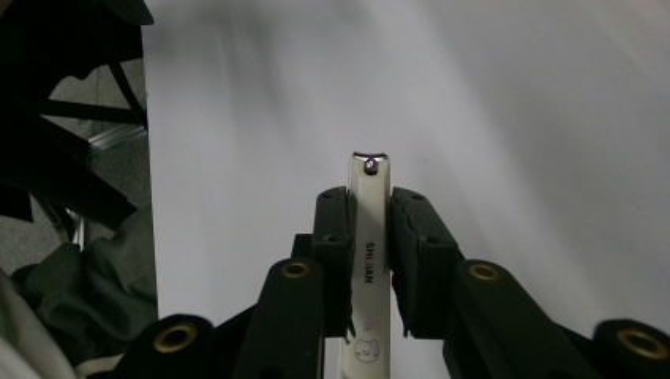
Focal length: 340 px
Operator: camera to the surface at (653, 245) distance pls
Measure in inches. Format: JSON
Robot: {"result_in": 5.6}
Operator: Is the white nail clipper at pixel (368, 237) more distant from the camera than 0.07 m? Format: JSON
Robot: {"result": true}
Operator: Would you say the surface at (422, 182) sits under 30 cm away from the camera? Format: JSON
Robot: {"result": true}
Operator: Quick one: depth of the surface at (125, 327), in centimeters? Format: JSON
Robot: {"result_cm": 31.3}
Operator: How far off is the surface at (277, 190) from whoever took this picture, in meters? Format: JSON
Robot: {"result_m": 0.207}
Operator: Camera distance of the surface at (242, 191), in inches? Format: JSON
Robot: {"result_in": 8.4}
